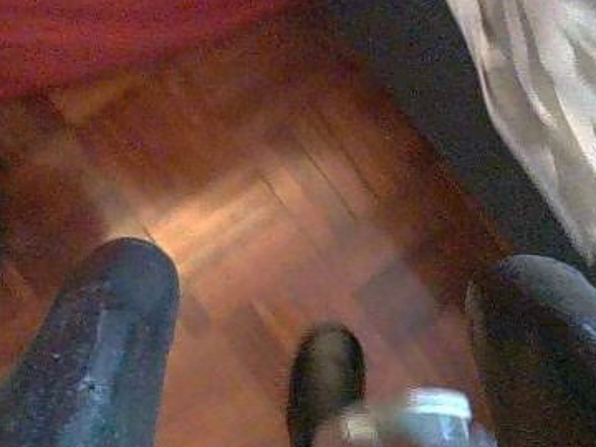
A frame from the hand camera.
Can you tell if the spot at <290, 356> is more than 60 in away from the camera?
No

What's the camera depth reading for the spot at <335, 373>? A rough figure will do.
24 in

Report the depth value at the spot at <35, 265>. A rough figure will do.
25 in

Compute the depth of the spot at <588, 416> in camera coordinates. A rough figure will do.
3 in

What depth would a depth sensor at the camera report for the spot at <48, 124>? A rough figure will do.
25 in

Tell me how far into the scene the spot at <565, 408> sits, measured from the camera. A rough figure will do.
3 in

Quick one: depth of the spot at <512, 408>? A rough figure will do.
3 in

